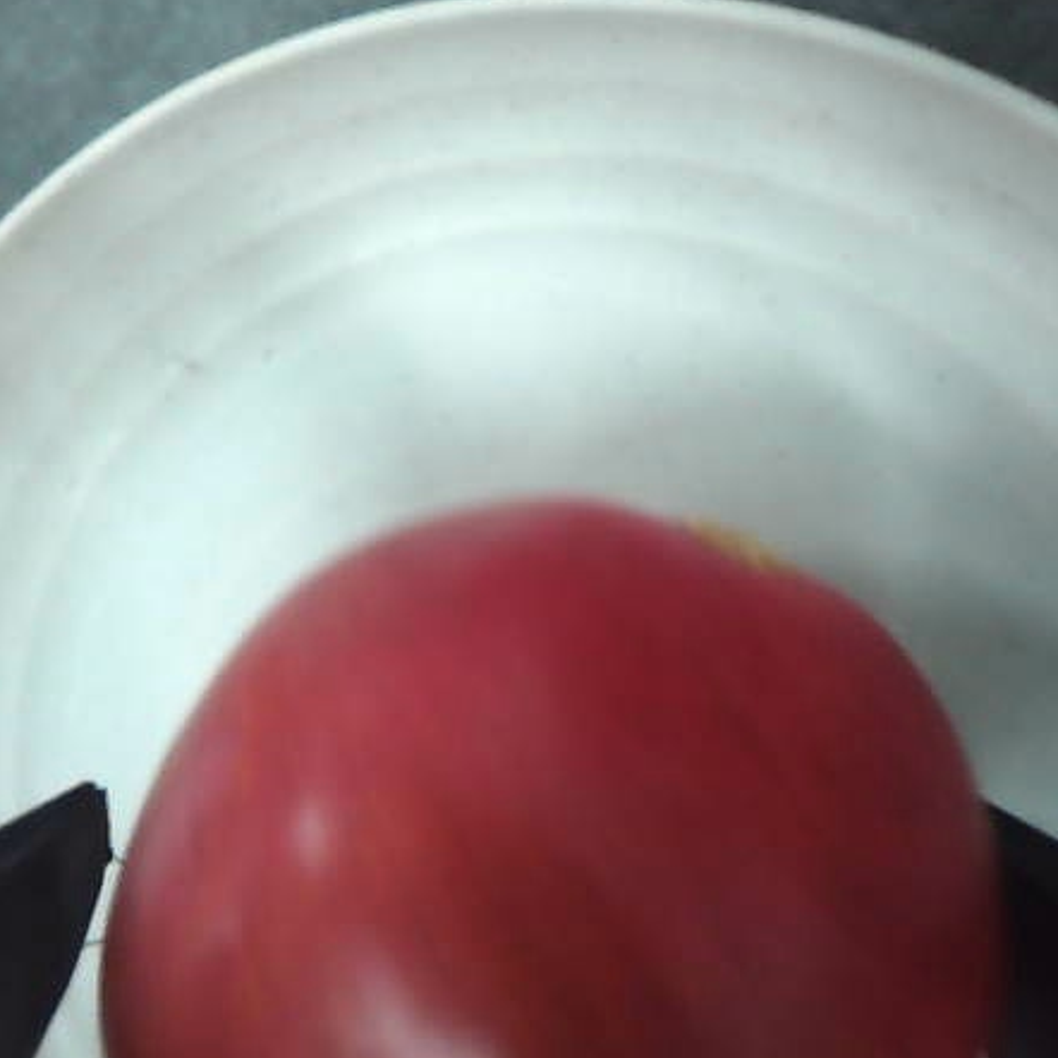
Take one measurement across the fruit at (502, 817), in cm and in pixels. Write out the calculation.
Actual size ≈ 7.0 cm
Opposite edges: (142, 817), (982, 817)
Size in pixels = 982 - 142 = 840 px
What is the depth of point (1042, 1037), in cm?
9.1
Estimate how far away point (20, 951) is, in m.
0.094
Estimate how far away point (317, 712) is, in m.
0.080
